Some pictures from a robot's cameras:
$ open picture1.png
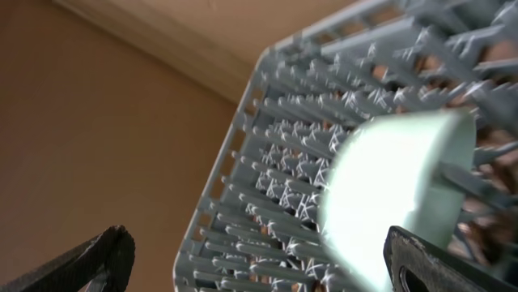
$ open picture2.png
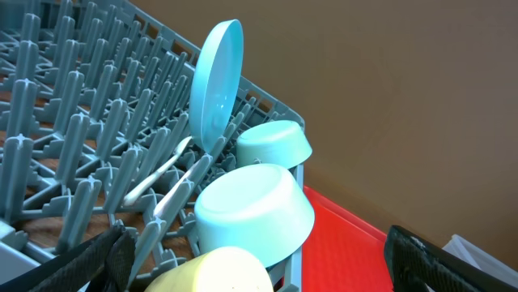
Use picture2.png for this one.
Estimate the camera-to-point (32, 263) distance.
approximately 12.3 cm

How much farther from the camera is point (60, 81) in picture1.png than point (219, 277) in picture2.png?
43.9 cm

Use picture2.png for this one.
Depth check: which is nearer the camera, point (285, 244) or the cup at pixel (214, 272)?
the cup at pixel (214, 272)

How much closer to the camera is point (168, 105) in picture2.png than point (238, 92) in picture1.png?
28.5 cm

